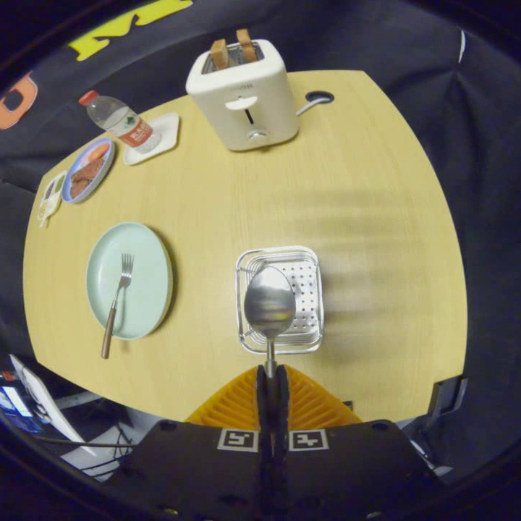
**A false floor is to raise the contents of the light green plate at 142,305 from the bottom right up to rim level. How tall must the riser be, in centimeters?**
About 2.1 cm.

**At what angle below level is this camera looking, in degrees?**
About 75°.

